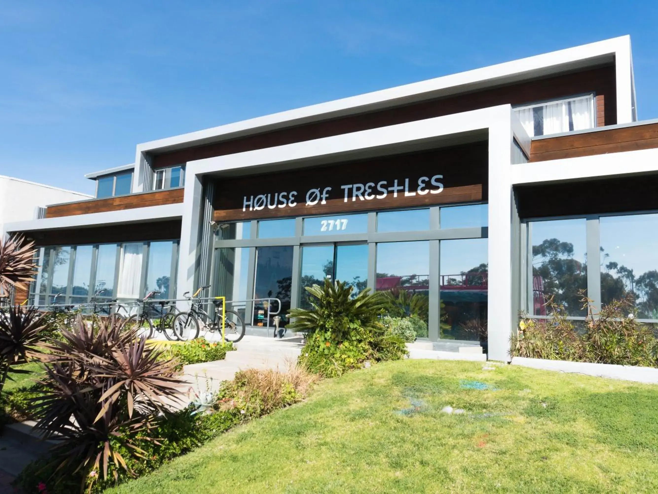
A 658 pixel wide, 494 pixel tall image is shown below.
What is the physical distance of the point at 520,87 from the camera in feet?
43.9

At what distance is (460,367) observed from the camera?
8.29 m

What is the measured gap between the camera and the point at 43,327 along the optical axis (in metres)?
7.35

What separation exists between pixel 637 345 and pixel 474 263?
3586mm

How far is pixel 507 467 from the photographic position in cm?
430

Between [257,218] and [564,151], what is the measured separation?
27.6 feet

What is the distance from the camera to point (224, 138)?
18822 millimetres

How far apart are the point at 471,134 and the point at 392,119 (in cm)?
495

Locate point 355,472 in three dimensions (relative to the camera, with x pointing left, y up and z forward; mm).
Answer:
(-243, -2052, 4443)

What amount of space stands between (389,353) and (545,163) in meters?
4.89

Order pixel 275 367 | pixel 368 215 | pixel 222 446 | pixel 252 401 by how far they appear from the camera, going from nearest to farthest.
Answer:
1. pixel 222 446
2. pixel 252 401
3. pixel 275 367
4. pixel 368 215

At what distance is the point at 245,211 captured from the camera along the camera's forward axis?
14.8 m

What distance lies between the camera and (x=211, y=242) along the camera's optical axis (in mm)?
15230

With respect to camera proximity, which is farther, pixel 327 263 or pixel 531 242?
pixel 327 263

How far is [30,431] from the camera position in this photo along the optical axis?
18.2 ft

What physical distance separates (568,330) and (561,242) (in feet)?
7.12

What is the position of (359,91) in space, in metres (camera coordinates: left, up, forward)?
(-0.98, 4.93, 15.51)

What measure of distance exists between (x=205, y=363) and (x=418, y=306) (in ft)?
16.4

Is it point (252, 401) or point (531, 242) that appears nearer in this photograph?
point (252, 401)

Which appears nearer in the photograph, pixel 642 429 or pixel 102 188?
pixel 642 429

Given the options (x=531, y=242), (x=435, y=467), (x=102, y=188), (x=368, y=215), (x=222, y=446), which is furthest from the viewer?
(x=102, y=188)

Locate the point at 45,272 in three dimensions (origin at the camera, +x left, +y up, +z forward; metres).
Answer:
(12.49, -1.14, 21.42)

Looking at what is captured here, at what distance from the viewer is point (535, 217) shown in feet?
34.6
